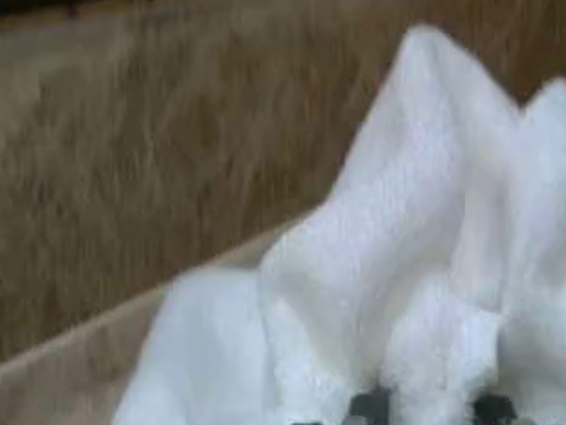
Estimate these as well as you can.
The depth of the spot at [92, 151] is 0.32 m.
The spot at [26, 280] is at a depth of 0.32 m.
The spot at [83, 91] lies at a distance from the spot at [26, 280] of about 0.07 m.
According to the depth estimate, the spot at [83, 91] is 0.31 m from the camera.
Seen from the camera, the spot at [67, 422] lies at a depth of 0.29 m.
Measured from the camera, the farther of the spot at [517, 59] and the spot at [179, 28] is the spot at [517, 59].
